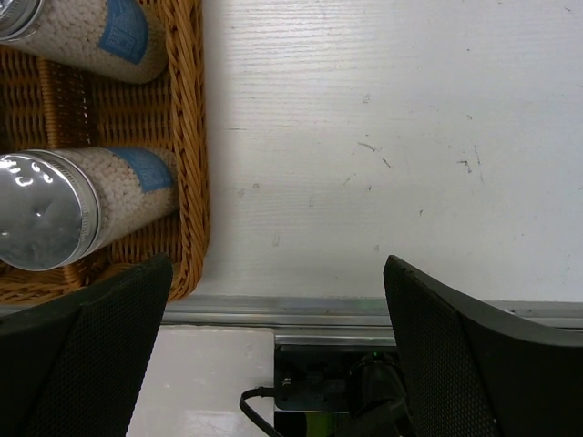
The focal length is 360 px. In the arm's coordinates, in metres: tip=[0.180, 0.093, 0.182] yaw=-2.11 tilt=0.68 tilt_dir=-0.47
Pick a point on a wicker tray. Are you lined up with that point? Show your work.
Wicker tray: at (56, 106)
Spot straight below the gripper: (295, 202)
Error right in the image ~ -0.171 m
Error up in the image ~ 0.075 m
Image right, in the arm's axes = (cos(yaw), sin(yaw)) = (cos(-2.11), sin(-2.11)) = (-0.513, -0.858)
Image up, in the arm's axes = (-sin(yaw), cos(yaw)) = (0.858, -0.513)
Move = error right * image right + error up * image up = -0.171 * (-0.513, -0.858) + 0.075 * (0.858, -0.513) = (0.152, 0.108) m
Goal = tip + move = (0.180, 0.093) + (0.152, 0.108) = (0.332, 0.201) m
Distance to move = sqrt(0.152**2 + 0.108**2) = 0.186 m
Lined up (within 0.02 m)? 0.186 >= 0.02, so no
